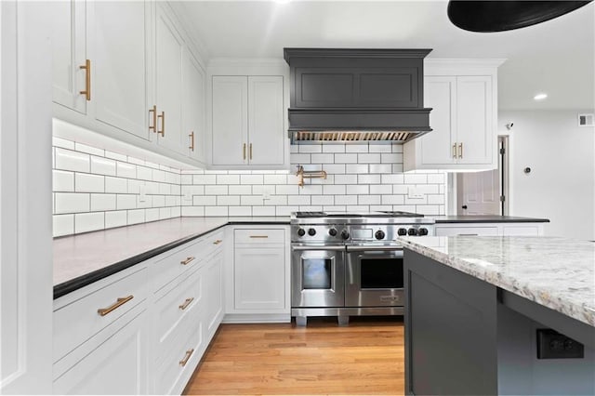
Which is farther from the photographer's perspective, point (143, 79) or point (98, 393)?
point (143, 79)

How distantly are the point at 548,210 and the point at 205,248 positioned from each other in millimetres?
5877

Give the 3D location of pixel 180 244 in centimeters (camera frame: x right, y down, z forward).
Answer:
(-58, 24, 157)

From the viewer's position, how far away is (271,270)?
108 inches

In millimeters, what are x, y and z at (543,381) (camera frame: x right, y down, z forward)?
(687, 513, 874)

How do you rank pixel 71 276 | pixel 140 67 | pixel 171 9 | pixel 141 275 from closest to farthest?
pixel 71 276, pixel 141 275, pixel 140 67, pixel 171 9

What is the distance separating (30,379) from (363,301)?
253 cm

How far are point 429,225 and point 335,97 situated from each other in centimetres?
143

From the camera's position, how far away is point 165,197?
113 inches

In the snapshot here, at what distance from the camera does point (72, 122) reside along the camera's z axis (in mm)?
1175

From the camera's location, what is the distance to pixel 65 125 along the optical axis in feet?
3.98

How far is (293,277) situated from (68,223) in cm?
171

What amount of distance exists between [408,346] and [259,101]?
243 cm

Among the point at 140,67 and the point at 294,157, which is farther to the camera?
the point at 294,157

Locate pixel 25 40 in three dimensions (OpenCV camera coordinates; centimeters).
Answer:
(-43, -25, 50)

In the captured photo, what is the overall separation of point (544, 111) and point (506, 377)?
611 centimetres

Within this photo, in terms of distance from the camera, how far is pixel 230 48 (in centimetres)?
280

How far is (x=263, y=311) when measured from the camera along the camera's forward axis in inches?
108

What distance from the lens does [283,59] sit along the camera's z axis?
2990 mm

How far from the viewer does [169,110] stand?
2143 millimetres

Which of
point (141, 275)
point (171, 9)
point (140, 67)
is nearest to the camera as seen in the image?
point (141, 275)

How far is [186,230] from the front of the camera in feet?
6.56
